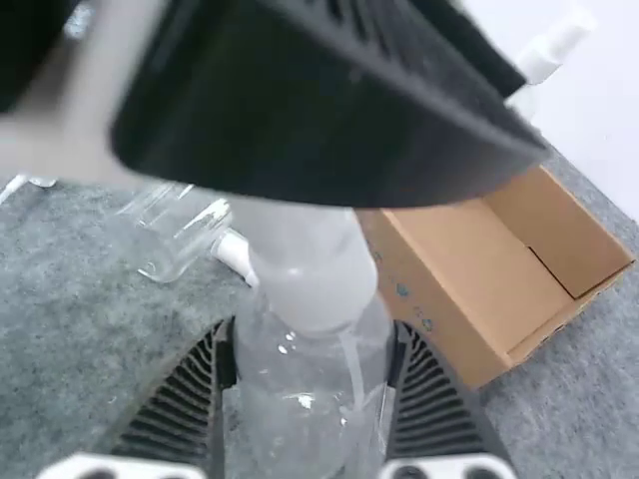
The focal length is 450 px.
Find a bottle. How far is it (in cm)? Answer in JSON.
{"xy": [312, 339], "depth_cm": 10.4}
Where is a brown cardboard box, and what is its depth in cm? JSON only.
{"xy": [489, 273], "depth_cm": 32.0}
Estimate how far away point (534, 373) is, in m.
0.284
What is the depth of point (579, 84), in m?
0.433
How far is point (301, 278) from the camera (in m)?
0.084
